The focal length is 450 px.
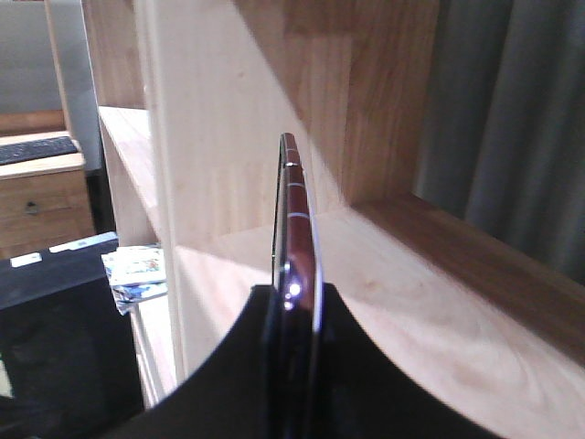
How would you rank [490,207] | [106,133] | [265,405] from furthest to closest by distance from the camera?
[106,133]
[490,207]
[265,405]

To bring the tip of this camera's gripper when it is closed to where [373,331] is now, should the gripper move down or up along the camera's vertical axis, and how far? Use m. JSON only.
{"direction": "down", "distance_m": 0.063}

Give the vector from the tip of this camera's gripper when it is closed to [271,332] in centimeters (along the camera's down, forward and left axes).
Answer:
(-0.5, -3.1, 0.4)

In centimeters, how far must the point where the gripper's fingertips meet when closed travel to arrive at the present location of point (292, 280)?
3.0

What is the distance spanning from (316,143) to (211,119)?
119 mm

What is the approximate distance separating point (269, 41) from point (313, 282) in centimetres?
33.9

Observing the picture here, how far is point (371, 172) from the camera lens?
52.3 cm

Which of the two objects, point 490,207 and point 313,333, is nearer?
point 313,333

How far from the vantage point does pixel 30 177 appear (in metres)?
1.791

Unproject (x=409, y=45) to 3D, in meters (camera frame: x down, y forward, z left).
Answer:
(-0.167, 0.476, -0.121)

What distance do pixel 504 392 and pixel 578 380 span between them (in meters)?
0.055

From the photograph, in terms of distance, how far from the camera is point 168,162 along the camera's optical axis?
39.2cm

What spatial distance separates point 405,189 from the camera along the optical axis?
56.7cm

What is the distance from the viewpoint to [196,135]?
0.394 metres

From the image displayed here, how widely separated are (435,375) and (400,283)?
0.345ft

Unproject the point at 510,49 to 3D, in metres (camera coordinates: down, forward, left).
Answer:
(-0.169, 0.496, -0.236)

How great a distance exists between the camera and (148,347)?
80.6 centimetres

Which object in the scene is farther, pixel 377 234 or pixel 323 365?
pixel 377 234

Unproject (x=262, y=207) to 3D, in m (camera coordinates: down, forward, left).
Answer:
(0.002, 0.463, 0.031)

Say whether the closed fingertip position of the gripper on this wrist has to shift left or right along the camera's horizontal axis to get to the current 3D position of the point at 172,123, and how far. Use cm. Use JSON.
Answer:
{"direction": "left", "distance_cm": 10.1}

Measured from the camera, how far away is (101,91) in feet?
3.021

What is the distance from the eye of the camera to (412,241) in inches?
18.18

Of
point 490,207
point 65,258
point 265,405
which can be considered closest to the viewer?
point 265,405

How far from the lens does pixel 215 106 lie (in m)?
0.392

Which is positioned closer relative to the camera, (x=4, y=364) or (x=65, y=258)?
(x=4, y=364)

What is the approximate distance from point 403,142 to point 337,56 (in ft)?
0.477

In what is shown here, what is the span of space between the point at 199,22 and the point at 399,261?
271mm
